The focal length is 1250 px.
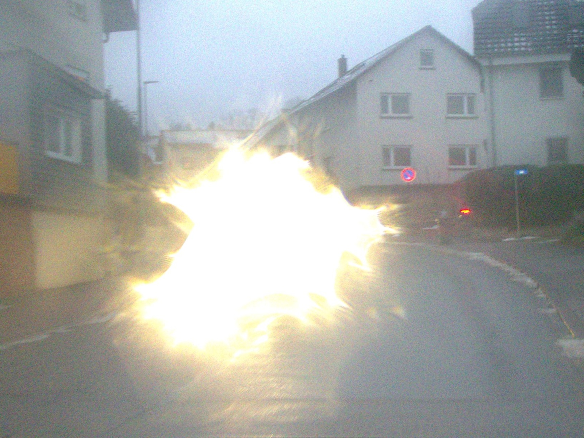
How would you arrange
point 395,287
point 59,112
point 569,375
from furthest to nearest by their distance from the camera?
point 395,287 → point 59,112 → point 569,375

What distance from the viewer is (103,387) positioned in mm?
10638

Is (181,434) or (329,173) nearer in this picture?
(181,434)

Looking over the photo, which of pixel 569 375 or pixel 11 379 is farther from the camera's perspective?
pixel 11 379

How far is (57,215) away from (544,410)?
1620 cm

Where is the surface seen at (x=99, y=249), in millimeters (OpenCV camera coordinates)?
(-4032, 640, 26218)

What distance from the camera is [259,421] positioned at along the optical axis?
892 cm

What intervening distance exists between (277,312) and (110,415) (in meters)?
8.69

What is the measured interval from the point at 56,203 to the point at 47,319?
23.1 feet

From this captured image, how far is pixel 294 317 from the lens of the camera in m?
17.7

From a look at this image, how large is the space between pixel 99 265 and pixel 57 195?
253 cm

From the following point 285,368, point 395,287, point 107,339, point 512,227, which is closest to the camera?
point 285,368

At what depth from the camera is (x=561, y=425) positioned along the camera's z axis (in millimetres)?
8312

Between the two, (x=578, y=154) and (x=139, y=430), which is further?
(x=578, y=154)

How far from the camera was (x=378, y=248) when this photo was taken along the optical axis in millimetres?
54110

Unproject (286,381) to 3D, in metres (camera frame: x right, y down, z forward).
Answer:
(-0.05, 1.39, 10.77)

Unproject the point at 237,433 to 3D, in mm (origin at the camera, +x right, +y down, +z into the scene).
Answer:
(-364, 1430, 8403)

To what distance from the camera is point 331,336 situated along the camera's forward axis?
1448cm

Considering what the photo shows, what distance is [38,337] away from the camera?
50.0ft

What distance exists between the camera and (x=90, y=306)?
60.5 ft

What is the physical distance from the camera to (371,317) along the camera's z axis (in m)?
16.3

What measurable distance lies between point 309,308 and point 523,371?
8.12m

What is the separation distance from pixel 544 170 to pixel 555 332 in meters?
28.5
